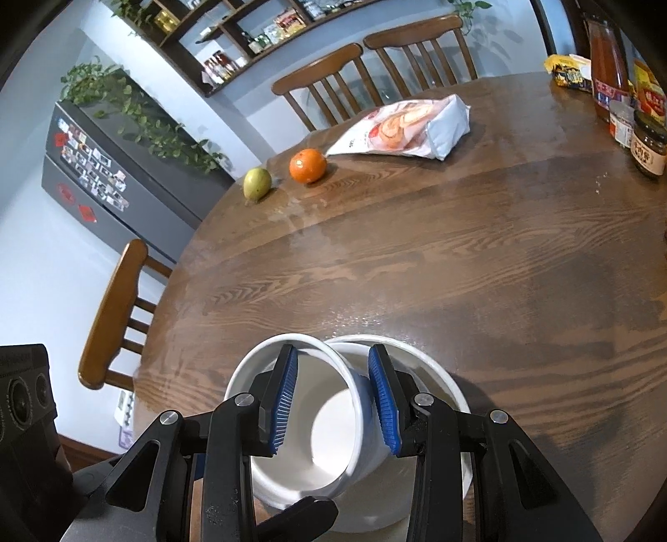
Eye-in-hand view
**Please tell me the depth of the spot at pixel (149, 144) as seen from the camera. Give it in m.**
0.881

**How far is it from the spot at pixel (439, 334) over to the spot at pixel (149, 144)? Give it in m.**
1.396

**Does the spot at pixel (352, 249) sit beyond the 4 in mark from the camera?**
Yes

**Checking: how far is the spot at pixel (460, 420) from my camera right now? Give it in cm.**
6.9

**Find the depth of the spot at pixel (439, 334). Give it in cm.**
17.7

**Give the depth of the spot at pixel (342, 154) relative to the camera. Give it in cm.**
39.4

